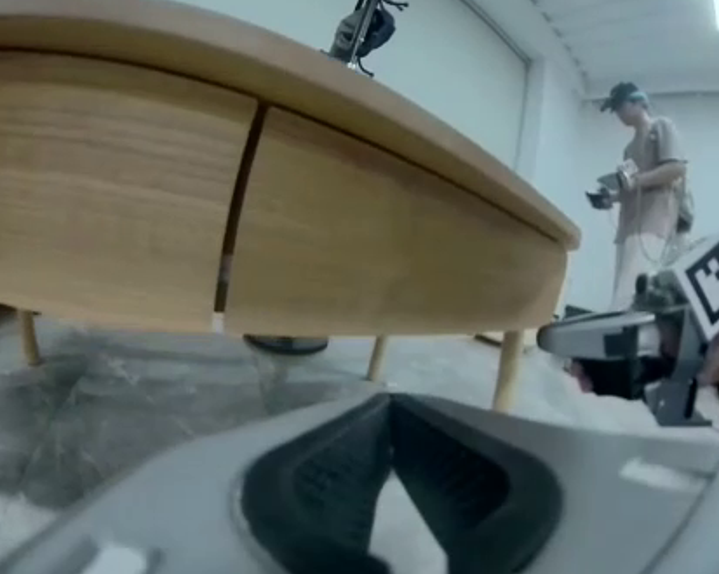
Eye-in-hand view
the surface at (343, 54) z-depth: 768 millimetres.
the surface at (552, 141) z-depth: 1841 millimetres.
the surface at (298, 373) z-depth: 660 millimetres.
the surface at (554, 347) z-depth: 186 millimetres.
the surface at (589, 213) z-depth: 2107 millimetres.
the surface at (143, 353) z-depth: 505 millimetres.
